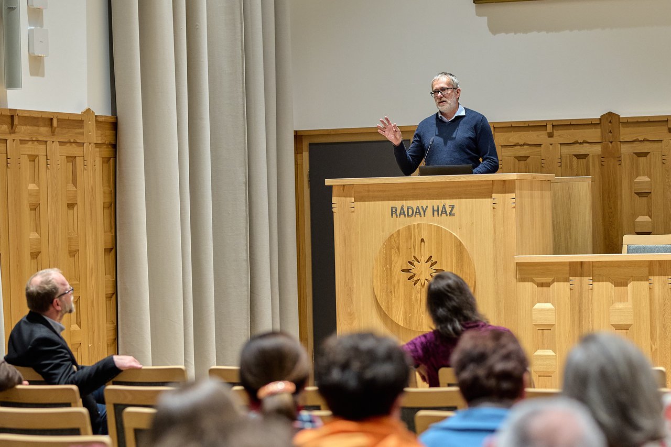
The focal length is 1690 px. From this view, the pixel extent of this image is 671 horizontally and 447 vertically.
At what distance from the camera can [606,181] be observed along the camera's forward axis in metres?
14.2

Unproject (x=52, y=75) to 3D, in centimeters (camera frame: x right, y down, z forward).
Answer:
(-178, -93, 1062)

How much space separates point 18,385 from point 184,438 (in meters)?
3.30

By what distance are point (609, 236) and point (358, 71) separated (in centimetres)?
284

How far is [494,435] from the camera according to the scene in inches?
148

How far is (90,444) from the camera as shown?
404 centimetres

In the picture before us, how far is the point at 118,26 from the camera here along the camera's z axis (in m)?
11.4

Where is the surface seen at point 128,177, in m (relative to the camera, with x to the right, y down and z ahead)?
(-1.39, -0.31, 11.41)

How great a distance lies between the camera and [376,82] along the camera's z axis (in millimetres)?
15266

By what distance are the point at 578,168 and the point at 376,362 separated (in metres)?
10.6

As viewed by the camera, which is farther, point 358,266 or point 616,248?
point 616,248

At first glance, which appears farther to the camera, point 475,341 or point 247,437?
point 475,341

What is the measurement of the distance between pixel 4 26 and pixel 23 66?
0.96ft

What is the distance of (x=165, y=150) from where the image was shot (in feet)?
38.6

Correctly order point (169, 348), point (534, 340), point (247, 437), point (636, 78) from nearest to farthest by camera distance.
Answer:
point (247, 437) < point (534, 340) < point (169, 348) < point (636, 78)

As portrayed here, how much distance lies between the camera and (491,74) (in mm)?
14641

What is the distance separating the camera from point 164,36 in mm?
11797

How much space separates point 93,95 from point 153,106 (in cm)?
55

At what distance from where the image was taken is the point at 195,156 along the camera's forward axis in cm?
1283

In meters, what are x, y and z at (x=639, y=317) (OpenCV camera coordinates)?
(1.61, 0.50, 8.97)

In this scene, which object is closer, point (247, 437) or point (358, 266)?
point (247, 437)

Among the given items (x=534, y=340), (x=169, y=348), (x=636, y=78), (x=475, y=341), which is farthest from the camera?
(x=636, y=78)

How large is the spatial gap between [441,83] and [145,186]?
2.34m
